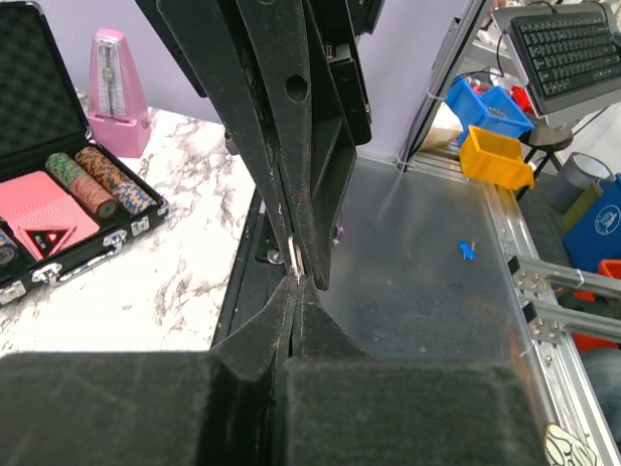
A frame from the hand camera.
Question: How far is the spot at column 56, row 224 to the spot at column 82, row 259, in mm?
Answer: That's roughly 70 mm.

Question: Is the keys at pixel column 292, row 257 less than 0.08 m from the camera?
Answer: no

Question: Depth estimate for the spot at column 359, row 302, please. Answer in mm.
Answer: 639 mm.

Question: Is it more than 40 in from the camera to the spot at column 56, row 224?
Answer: no

